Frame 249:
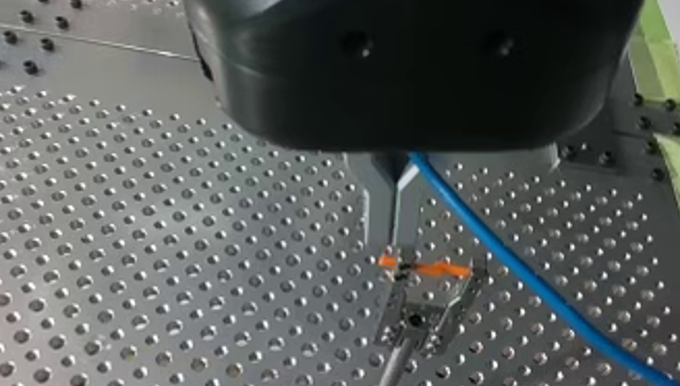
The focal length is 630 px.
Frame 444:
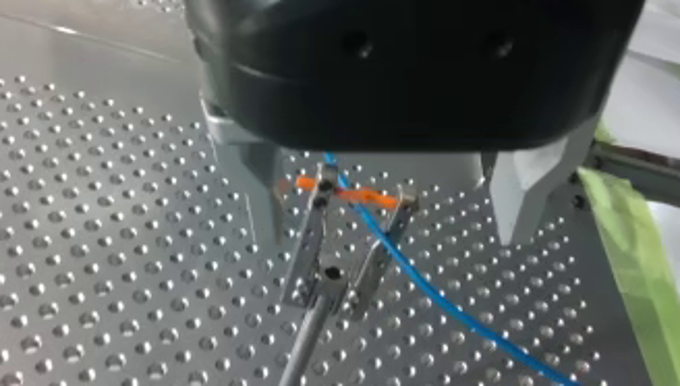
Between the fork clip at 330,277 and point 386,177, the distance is 241 millimeters.
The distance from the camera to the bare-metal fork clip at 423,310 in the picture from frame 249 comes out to 258 millimeters.
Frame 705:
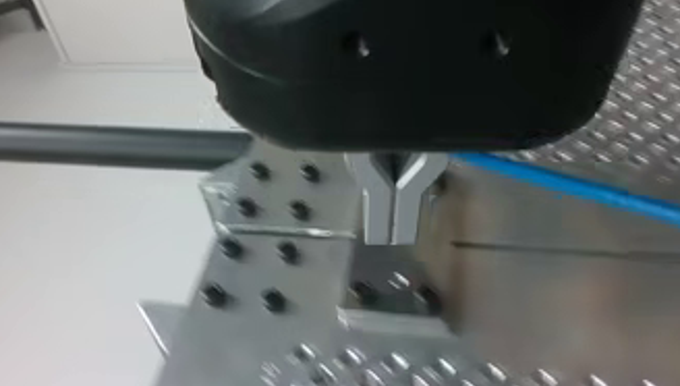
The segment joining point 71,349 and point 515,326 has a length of 1069 millimeters.
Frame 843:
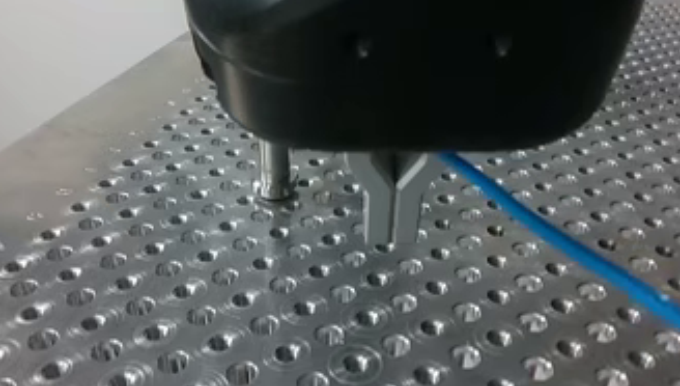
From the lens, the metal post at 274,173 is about 252 millimeters away.
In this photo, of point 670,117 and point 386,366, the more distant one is point 670,117.
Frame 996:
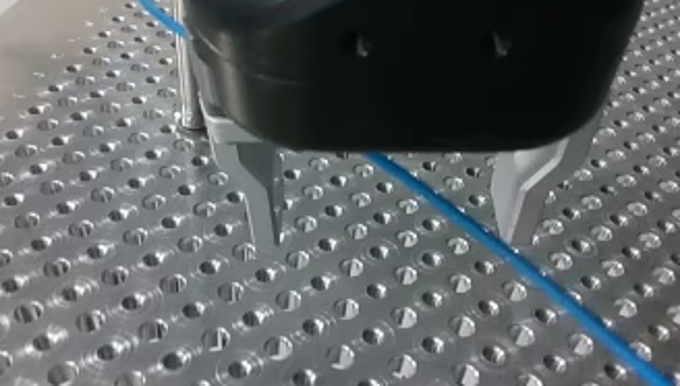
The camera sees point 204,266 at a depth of 224 millimeters.
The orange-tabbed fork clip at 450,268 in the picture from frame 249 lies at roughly 225 millimeters from the camera.
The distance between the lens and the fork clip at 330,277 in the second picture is 225 millimeters.
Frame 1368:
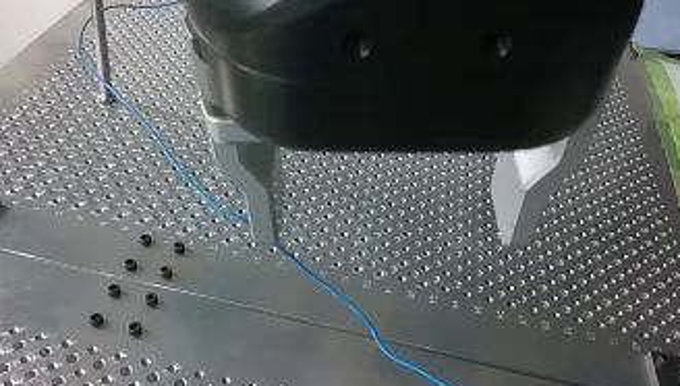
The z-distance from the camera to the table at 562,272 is 604 millimeters.
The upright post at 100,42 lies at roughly 658 millimeters from the camera.
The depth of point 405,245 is 598 millimeters.
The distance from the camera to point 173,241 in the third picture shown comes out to 1315 millimeters.
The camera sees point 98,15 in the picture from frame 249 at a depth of 545 millimeters.
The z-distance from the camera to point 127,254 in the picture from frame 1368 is 537 millimeters.
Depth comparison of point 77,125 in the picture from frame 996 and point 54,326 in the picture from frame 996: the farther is point 77,125 in the picture from frame 996.
